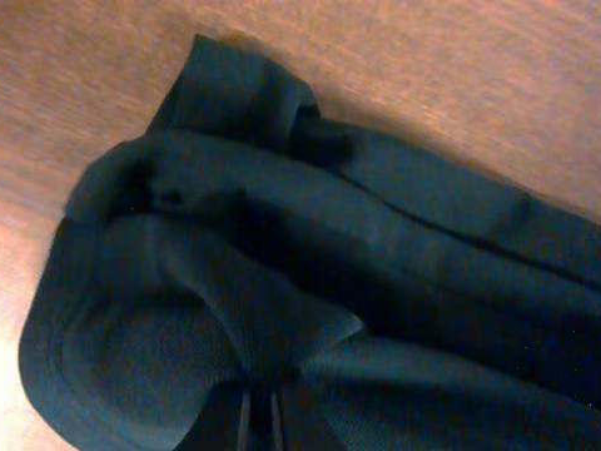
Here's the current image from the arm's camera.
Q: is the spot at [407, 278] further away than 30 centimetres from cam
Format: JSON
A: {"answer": false}
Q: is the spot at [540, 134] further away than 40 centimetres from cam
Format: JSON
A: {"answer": false}
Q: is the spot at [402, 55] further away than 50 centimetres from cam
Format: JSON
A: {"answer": false}
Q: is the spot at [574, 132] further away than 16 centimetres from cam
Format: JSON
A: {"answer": true}
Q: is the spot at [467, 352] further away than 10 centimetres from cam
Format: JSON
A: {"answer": true}
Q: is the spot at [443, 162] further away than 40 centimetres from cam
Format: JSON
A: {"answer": false}
